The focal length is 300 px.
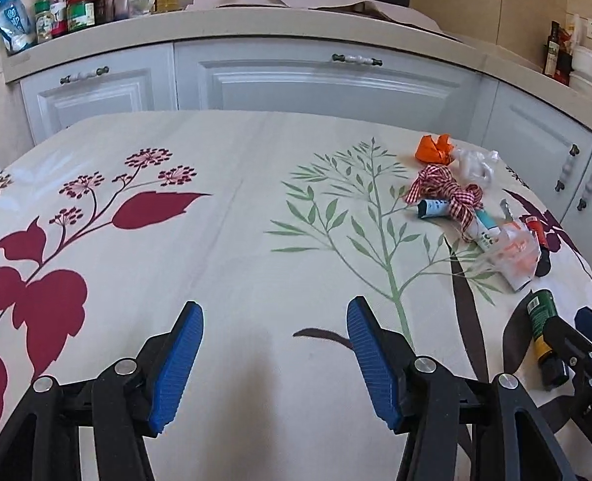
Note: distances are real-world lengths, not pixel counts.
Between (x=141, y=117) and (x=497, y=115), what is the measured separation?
85.2 cm

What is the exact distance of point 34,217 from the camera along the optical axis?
20.8cm

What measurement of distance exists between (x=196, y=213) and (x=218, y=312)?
0.322ft

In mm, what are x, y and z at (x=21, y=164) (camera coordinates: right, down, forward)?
(-398, -109, 292)

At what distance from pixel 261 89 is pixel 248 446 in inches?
24.88

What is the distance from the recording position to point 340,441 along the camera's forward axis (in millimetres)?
112

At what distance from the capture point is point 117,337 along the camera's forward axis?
5.47 inches

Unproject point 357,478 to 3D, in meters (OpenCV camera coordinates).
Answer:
(0.029, 0.103, 0.098)

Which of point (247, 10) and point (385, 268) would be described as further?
point (247, 10)

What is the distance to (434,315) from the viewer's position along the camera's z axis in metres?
0.17

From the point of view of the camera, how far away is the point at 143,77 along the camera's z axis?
49.2 centimetres

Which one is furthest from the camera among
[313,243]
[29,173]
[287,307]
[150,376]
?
[29,173]

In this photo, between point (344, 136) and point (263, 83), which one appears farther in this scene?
point (263, 83)

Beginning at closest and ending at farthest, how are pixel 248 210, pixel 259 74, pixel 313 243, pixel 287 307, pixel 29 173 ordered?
pixel 287 307
pixel 313 243
pixel 248 210
pixel 29 173
pixel 259 74

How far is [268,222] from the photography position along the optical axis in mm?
227

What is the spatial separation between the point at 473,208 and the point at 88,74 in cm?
67.2

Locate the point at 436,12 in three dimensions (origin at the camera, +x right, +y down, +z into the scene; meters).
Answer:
(0.579, -0.890, 0.842)

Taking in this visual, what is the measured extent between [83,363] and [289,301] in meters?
0.12

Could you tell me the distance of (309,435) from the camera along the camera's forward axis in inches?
4.49

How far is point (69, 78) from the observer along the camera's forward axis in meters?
0.41

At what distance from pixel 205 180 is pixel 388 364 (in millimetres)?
238

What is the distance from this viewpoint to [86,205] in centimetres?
22.7

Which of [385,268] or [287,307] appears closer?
[287,307]
